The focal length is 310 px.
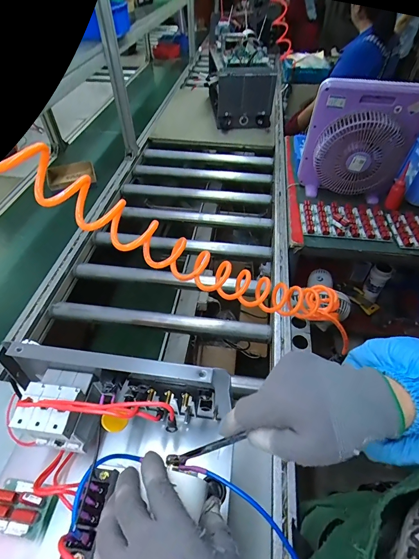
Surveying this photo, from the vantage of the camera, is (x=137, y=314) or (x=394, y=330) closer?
(x=137, y=314)

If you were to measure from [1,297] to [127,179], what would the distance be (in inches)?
26.45

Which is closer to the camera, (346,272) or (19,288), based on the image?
(19,288)

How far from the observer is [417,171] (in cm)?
103.0

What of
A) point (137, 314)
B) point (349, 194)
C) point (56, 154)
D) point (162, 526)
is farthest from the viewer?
point (56, 154)

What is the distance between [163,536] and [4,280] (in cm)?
85.0

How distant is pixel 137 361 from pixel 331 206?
93.1 cm

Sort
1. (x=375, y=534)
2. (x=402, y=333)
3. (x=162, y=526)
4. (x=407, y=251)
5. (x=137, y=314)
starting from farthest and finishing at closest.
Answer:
(x=402, y=333) → (x=407, y=251) → (x=137, y=314) → (x=162, y=526) → (x=375, y=534)

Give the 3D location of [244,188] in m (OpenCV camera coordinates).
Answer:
(0.152, -0.390, 1.334)

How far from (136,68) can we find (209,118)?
84.1cm

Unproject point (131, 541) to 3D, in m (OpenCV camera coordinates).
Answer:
(-0.059, 0.196, 0.232)

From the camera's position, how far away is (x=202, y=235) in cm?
130.0

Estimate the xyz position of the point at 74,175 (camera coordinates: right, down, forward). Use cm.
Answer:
(-50.4, -38.8, 115.8)

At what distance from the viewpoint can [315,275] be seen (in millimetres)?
1091

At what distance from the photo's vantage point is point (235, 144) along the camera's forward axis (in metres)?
1.439

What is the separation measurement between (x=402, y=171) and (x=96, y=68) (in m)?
1.232

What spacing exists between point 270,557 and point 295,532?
7.52 inches

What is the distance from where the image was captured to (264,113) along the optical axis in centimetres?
141.4

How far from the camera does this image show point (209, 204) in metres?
1.311

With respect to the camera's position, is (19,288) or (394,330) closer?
(19,288)

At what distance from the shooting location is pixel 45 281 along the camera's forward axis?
86.4 cm

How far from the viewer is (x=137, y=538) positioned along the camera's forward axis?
0.232 meters

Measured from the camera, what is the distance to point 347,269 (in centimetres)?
121.7
